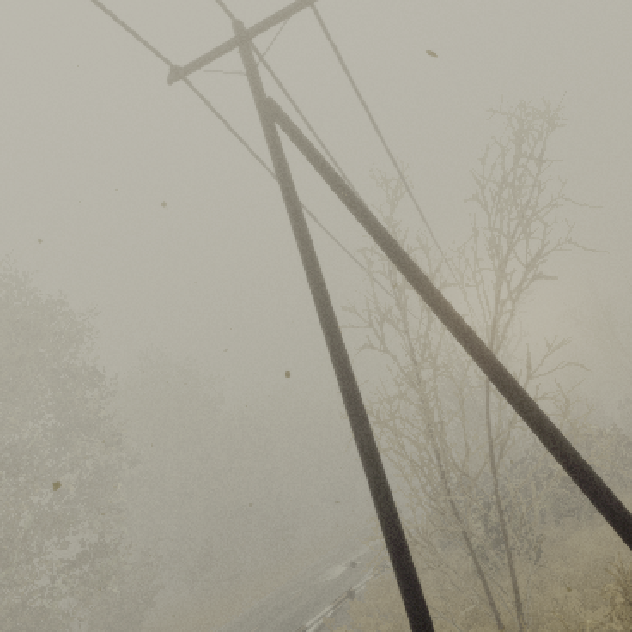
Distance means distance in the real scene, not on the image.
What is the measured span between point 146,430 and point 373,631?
30296 millimetres

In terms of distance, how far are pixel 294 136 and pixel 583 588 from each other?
45.1 ft

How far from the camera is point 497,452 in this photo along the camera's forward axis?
3014 centimetres

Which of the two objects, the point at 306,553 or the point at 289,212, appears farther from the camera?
the point at 306,553

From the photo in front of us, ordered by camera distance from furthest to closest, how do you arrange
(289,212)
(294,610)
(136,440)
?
1. (136,440)
2. (294,610)
3. (289,212)

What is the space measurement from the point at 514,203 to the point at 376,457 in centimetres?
1065

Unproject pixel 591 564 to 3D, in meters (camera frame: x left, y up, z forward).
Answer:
(-7.95, -7.09, 16.37)

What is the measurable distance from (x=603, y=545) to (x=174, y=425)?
1334 inches

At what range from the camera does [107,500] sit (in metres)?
28.1

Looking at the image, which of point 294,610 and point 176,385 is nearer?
point 294,610

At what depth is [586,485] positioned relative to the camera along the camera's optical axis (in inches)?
249

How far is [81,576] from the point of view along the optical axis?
23.9m

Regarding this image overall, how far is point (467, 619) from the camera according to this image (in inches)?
610

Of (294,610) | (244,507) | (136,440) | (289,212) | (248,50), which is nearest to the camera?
(289,212)

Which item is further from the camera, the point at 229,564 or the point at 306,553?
the point at 306,553
